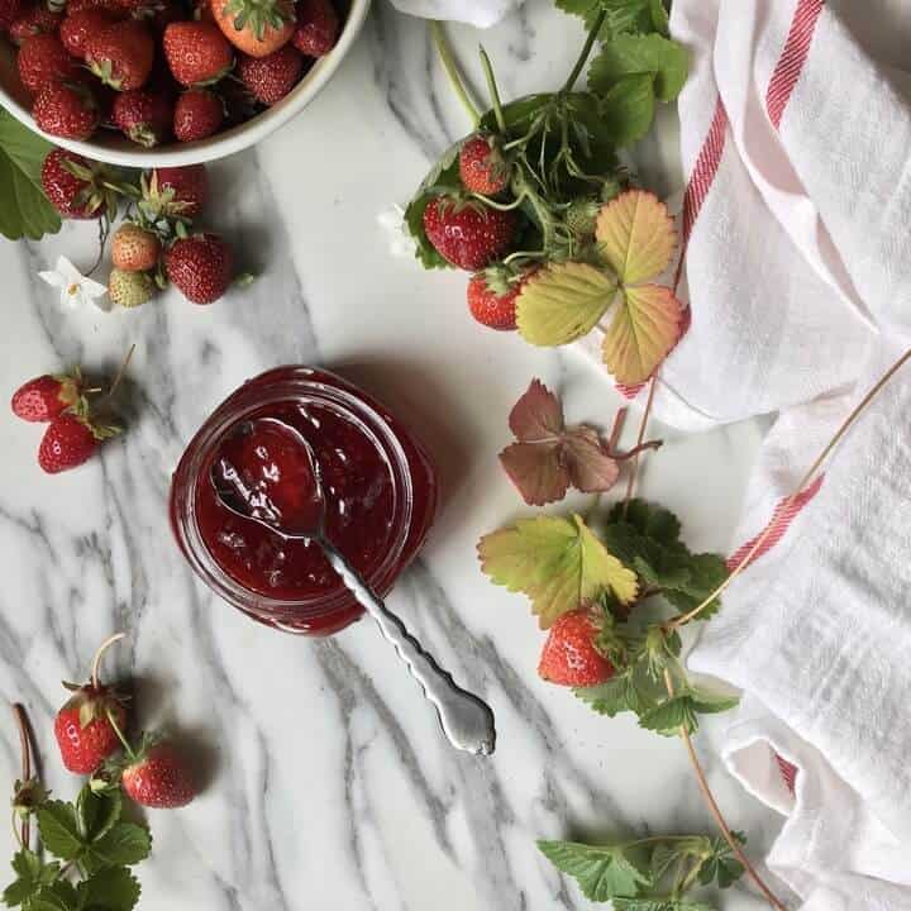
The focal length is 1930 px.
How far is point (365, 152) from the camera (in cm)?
64.6
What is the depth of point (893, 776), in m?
0.586
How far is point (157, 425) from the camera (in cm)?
66.4
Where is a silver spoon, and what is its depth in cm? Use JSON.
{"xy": [310, 526], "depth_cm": 62.4}
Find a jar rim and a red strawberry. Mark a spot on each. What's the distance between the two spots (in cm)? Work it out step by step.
Jar rim: pixel (216, 432), depth ≈ 63.3 cm
Red strawberry: pixel (90, 723), depth ≈ 65.8 cm
Offset in the image plane ≈ 10.9 cm
Depth offset = 65.8 - 63.3 = 2.5 cm
Total distance = √(offset in the image plane² + depth offset²) = √(10.9² + 2.5²) = 11.2 cm
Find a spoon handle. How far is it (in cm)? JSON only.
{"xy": [424, 668], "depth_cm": 60.9}
